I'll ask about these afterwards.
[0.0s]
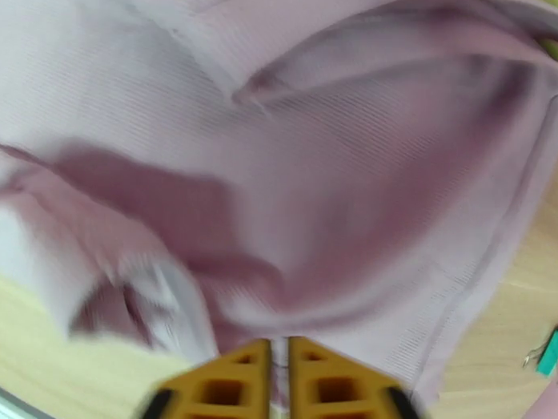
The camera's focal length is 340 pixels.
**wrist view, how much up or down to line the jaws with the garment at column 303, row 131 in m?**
up 0.045

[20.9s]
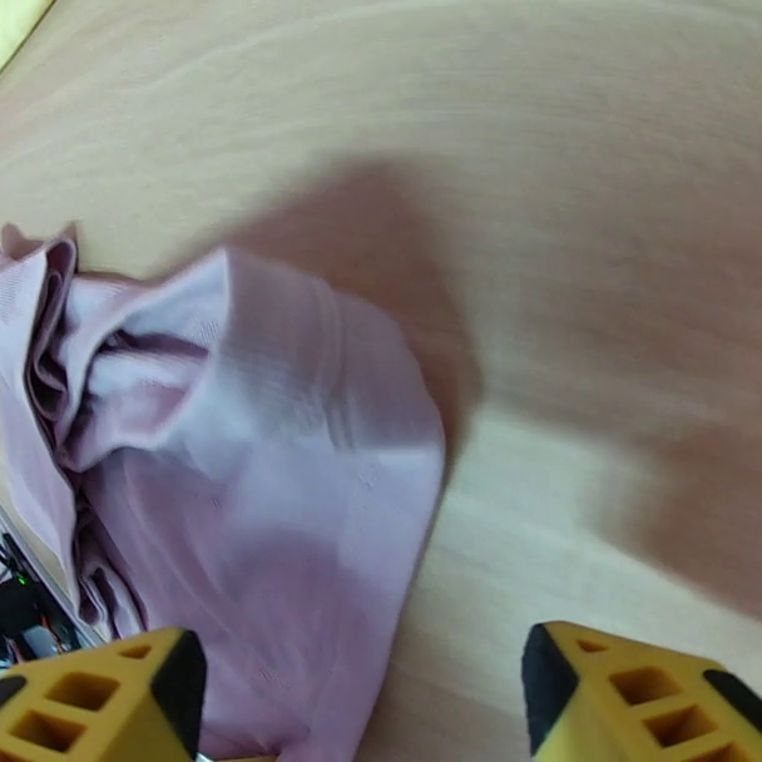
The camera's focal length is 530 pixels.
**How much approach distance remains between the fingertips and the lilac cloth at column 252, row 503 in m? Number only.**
0.080

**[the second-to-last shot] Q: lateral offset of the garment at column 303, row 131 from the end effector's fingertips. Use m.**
right 0.008

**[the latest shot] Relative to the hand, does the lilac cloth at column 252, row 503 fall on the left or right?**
left

